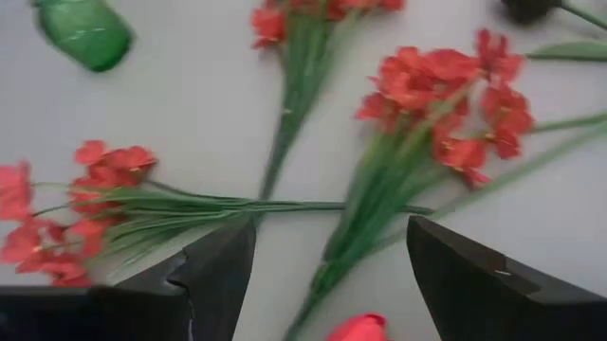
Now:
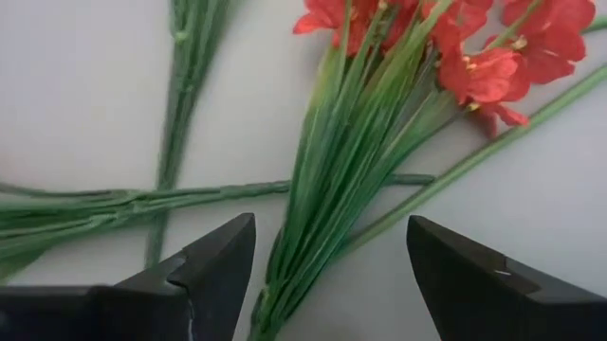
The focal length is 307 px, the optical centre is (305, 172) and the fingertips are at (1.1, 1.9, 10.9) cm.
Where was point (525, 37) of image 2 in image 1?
[492, 133]
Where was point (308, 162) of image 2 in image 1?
[355, 192]
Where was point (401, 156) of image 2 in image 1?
[411, 195]
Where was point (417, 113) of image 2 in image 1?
[423, 169]
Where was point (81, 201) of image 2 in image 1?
[217, 201]
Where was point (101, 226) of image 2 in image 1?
[227, 216]
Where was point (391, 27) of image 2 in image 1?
[409, 122]
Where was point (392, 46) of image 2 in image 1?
[409, 132]
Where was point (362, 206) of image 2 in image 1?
[386, 220]
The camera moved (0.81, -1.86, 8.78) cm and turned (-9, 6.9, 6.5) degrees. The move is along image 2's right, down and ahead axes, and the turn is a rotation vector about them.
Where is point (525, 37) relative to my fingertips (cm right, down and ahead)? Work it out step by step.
Match in image 1: (492, 133)
Lens distortion: small
With the camera's turn undone = (492, 133) rotated by (9, -6.9, -6.5) degrees = (442, 68)
Parallax in x = 442 - 525 = -83 px
Pixels from centre = 442 - 305 = 137 px
Depth = (focal length * move right - pixels from centre * move ahead) / parallax = (307 * 0.81 - 137 * 8.78) / (-83) = (248.67 - 1202.86) / (-83) = -954.19 / (-83) = 11.5 cm
Right of the camera ≈ 8.4 cm
Down from the camera ≈ -5.1 cm
From the fingertips = (right, down, depth) - fingertips = (8.4, -5.1, 11.5) - (1.1, 1.9, 10.9) = (7.3, -7.0, 0.6) cm
Between the fingers? no
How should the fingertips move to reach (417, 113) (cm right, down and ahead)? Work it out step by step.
Match in image 1: (423, 169)
Lens distortion: small
With the camera's turn undone = (423, 169) rotated by (9, -6.9, -6.5) degrees = (380, 110)
Parallax in x = 380 - 417 = -37 px
Pixels from centre = 380 - 305 = 75 px
Depth = (focal length * move right - pixels from centre * move ahead) / parallax = (307 * 0.81 - 75 * 8.78) / (-37) = (248.67 - 658.5) / (-37) = -409.83 / (-37) = 11.1 cm
Right of the camera = (x - centre x) * depth / focal length = (417 - 305) * 11.1 / 307 = 4.0 cm
Down from the camera = (y - centre y) * depth / focal length = (113 - 172) * 11.1 / 307 = -2.1 cm
From the fingertips = (right, down, depth) - fingertips = (4.0, -2.1, 11.1) - (1.1, 1.9, 10.9) = (2.9, -4.0, 0.2) cm
Between the fingers? no
